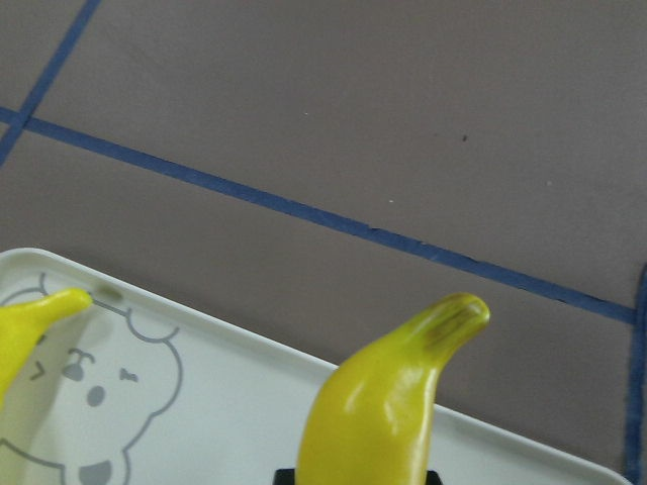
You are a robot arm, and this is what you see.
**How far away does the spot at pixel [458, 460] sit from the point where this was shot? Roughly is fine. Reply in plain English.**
From the lens, the spot at pixel [458, 460] is about 0.25 meters away.

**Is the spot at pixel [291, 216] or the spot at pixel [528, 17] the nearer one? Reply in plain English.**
Looking at the spot at pixel [291, 216] and the spot at pixel [528, 17], the camera sits closer to the spot at pixel [291, 216].

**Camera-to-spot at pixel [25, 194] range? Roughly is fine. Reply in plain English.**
In camera coordinates, the spot at pixel [25, 194] has a depth of 0.29 meters.

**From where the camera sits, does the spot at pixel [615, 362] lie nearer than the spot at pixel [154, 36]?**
Yes.

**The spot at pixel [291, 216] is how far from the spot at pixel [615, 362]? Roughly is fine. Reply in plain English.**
The distance separating the spot at pixel [615, 362] and the spot at pixel [291, 216] is roughly 0.21 meters.

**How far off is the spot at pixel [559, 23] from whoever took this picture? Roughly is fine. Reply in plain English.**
The depth at the spot at pixel [559, 23] is 0.35 meters.

